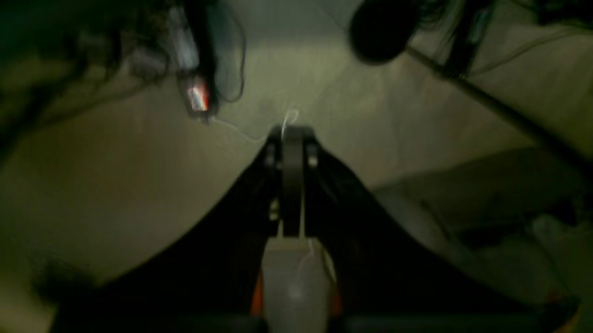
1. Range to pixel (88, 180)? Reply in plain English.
Maybe 267 millimeters.
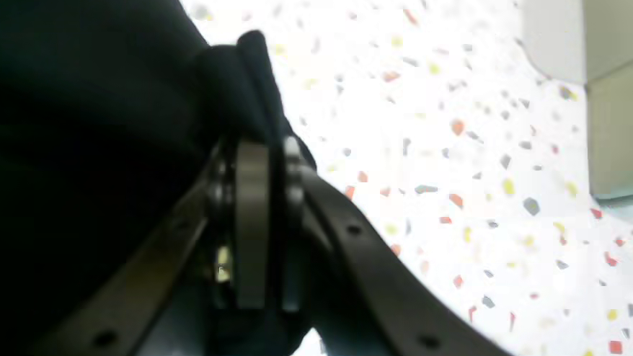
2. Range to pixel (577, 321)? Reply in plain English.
Maybe 306 millimeters.
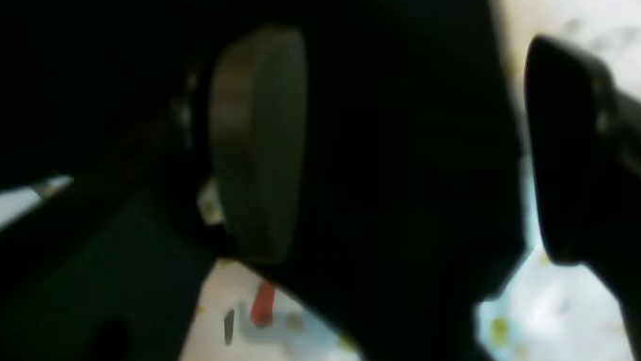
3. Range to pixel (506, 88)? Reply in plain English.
Maybe 187 millimeters.
